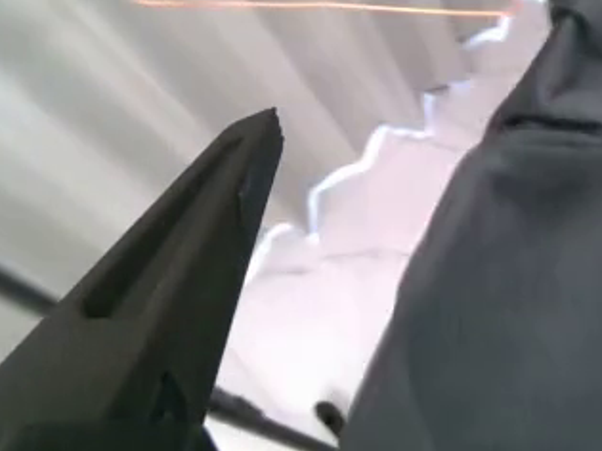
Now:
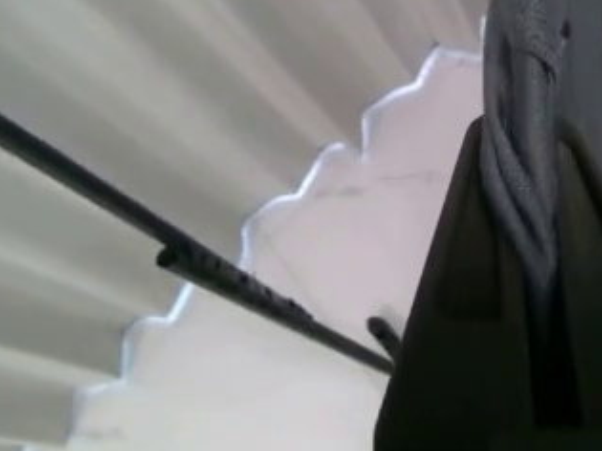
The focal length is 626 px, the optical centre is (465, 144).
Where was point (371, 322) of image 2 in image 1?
[319, 407]
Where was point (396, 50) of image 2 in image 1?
[341, 130]
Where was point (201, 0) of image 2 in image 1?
[147, 91]
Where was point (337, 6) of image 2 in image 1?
[283, 91]
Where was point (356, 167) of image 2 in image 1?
[302, 244]
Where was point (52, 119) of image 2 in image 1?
out of view
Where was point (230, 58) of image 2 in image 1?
[175, 144]
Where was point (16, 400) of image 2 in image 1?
out of view
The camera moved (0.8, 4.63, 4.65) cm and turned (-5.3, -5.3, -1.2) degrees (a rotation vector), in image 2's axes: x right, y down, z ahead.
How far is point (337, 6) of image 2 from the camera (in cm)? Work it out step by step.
Match in image 1: (283, 91)
Lens distortion: small
With the camera's turn undone = (283, 91) rotated by (5.3, 5.3, 1.2) degrees = (344, 31)
Shift in y = 31 − 6 = 25 px
Pixels from centre = 31 − 144 = -113 px
Depth = (focal length × move down − pixels from centre × move ahead) ÷ shift = (626 × 4.63 − (-113) × 4.65) ÷ 25 = (2898.38 − (-525.45)) ÷ 25 = 3423.83 ÷ 25 = 137.0 cm
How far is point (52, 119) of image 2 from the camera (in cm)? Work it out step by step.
Match in image 1: out of view, so can't triangulate
Estimated depth ≈ 111.9 cm
